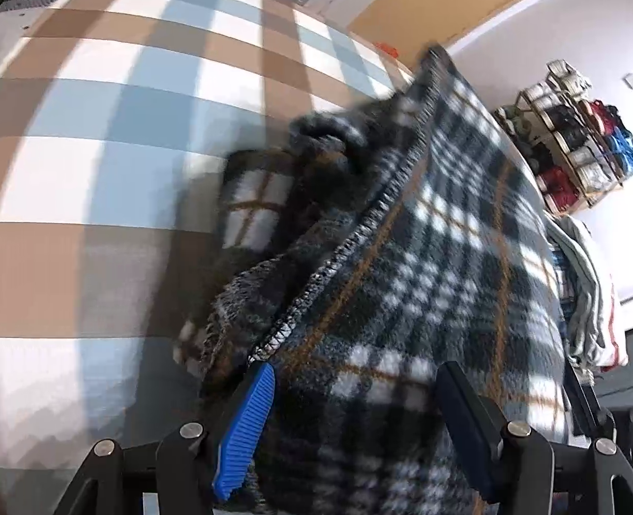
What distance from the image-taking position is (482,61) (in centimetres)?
179.5

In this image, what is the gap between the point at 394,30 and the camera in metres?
1.821

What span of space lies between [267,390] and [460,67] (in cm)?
264.2

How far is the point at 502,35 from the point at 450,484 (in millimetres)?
2655

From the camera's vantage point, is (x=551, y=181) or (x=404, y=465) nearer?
(x=404, y=465)

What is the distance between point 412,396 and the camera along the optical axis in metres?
0.107

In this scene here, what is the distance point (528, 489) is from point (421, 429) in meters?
0.061

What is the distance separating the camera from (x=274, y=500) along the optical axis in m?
0.099

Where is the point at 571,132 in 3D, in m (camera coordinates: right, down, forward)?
(1.201, -0.652, 1.092)

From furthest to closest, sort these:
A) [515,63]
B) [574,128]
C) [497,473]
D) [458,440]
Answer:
1. [515,63]
2. [574,128]
3. [458,440]
4. [497,473]

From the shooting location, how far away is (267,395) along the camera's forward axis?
0.104 metres

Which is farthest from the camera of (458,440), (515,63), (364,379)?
(515,63)

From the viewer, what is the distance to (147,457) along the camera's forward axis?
6.6 centimetres

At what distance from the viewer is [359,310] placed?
0.389 feet

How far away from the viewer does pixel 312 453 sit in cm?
10.2

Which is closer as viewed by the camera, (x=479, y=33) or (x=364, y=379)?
(x=364, y=379)

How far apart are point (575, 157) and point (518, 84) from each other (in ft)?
2.825

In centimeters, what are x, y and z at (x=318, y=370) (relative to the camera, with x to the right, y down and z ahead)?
(0.0, 4.1, 11.0)

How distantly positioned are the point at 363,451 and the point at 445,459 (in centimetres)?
3.2

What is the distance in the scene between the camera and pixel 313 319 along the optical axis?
11.6 centimetres

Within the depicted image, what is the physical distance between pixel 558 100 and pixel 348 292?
5.781 ft

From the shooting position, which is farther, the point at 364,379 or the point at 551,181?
the point at 551,181

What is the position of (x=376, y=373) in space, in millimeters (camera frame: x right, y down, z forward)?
(22, 43, 110)
